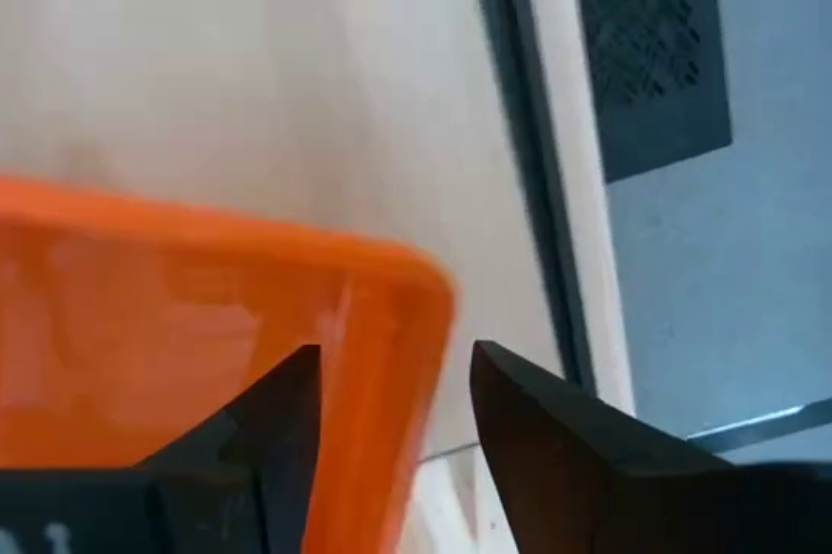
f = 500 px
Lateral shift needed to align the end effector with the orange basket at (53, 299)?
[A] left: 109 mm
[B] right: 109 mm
A
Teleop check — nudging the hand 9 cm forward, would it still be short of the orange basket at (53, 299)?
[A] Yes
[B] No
B
